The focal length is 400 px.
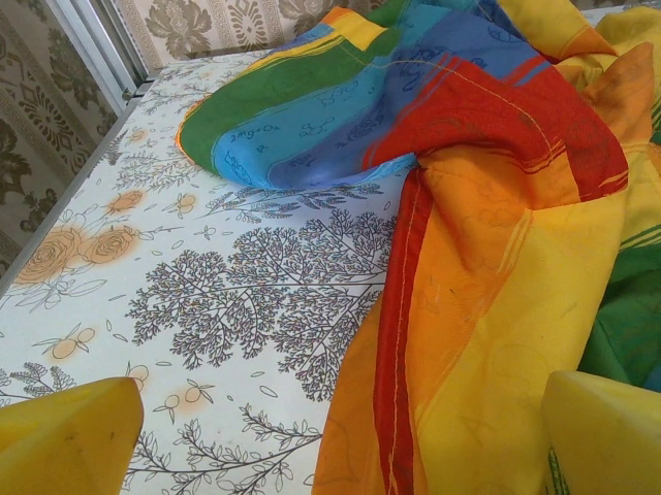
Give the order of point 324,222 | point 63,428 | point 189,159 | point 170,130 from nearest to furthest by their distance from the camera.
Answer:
point 63,428, point 324,222, point 189,159, point 170,130

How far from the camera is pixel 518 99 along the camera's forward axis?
0.147 meters

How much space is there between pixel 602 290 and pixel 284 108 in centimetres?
19.2

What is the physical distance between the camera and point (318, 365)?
6.75 inches

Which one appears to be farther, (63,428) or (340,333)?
(340,333)

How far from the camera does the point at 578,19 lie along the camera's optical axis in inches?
7.72

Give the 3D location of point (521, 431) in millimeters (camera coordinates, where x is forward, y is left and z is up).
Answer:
(108, -51, -50)

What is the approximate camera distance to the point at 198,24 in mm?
409

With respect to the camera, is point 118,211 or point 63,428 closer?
point 63,428

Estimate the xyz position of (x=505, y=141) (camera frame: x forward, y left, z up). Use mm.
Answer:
(144, -62, 38)

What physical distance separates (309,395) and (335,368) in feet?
0.050

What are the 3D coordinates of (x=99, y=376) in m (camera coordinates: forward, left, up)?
(0.182, 0.107, -0.059)

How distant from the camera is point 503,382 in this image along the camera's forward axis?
0.115 meters

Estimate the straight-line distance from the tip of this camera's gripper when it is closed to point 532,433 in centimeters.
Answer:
5.5

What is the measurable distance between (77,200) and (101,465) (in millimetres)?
244

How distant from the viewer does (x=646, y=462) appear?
0.211ft

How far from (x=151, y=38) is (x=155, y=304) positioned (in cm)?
34.8

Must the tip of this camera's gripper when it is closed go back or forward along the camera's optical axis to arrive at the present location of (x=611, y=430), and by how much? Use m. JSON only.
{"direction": "back", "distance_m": 0.023}

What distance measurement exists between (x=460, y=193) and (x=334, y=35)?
0.670ft

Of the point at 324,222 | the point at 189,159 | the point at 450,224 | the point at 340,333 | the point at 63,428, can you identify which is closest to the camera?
the point at 63,428

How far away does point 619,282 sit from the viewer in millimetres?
146

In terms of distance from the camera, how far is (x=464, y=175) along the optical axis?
15.1 cm

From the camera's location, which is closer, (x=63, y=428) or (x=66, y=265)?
(x=63, y=428)

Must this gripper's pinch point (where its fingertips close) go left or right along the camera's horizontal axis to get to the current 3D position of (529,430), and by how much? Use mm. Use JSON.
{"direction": "right", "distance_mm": 51}

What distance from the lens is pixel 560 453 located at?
88 mm

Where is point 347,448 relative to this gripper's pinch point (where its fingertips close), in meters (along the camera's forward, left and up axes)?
(0.051, -0.003, -0.038)

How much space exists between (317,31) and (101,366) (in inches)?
10.70
